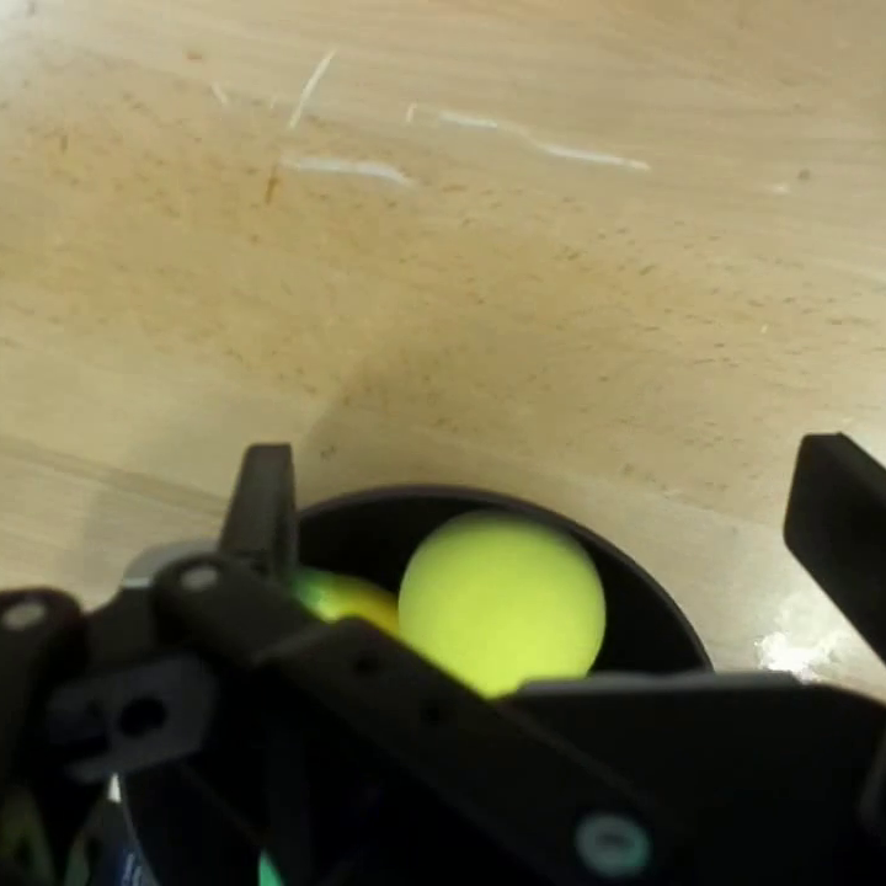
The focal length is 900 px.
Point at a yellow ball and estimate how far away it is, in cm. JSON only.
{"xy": [505, 603], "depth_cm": 25.4}
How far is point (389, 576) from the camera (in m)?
0.30
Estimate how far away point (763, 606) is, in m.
0.30
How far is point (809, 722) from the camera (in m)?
0.09
